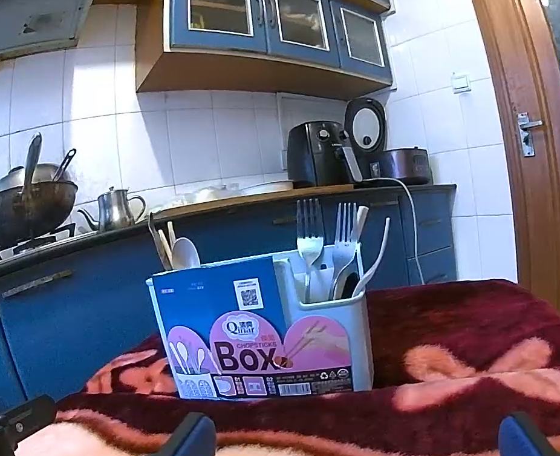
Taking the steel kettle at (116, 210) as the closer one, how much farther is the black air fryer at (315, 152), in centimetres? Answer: 22.8 cm
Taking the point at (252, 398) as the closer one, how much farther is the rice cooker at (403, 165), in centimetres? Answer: 113.9 cm
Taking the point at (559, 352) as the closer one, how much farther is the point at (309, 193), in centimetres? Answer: 75.3 cm
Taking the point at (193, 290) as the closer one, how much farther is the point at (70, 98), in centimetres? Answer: 80.7 cm
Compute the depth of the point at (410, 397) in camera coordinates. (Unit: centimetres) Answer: 22.8 cm
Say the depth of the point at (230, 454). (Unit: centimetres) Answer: 20.6 cm
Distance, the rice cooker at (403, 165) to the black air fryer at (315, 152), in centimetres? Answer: 37.8 cm
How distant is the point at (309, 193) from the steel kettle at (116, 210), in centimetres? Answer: 59.8 cm
